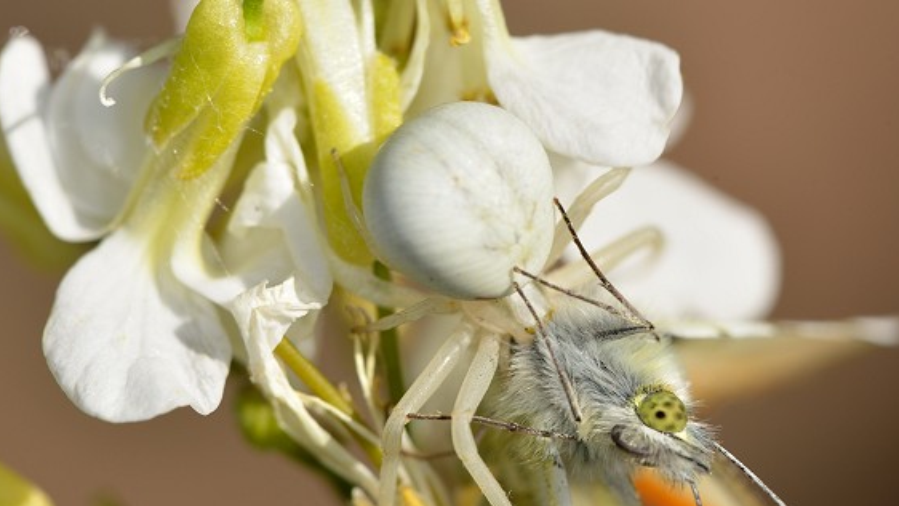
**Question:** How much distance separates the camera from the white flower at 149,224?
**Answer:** About 0.068 metres from the camera.

